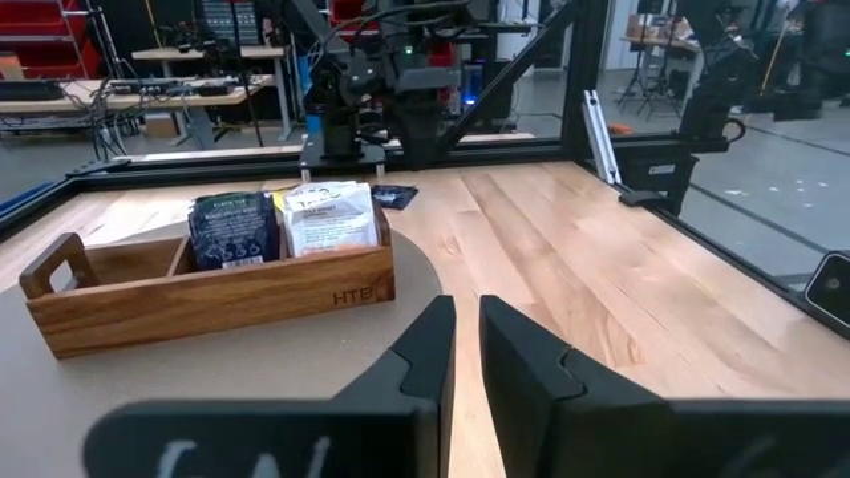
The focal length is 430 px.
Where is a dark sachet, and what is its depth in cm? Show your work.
Position in the image: (235, 229)
Edges: (190, 235), (276, 222)
Size in pixels = √((276 − 190)² + (235 − 222)²) = 87 px
Real size ≈ 6.6 cm
Distance = focal length × real size ÷ size in pixels = 430 × 6.6 ÷ 87 = 32.6 cm
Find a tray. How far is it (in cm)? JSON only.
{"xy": [80, 306], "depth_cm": 28.1}
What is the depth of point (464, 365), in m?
0.286
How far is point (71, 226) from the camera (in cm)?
48.5
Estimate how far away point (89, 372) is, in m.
0.282
